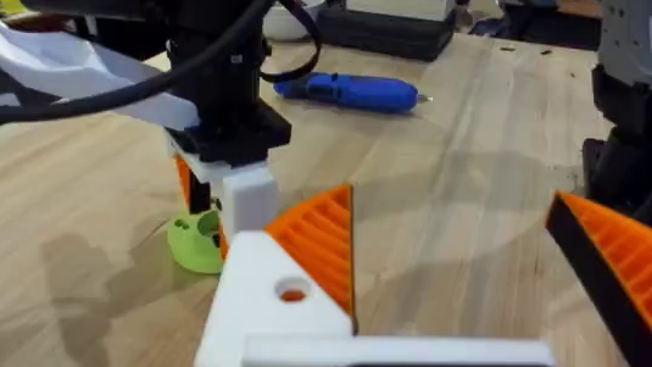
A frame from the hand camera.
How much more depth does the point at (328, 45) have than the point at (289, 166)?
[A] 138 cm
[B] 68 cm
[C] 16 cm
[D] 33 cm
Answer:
D
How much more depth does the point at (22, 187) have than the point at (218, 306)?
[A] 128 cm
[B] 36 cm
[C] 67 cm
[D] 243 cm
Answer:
B
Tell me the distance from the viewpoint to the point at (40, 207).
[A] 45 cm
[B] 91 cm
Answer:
A
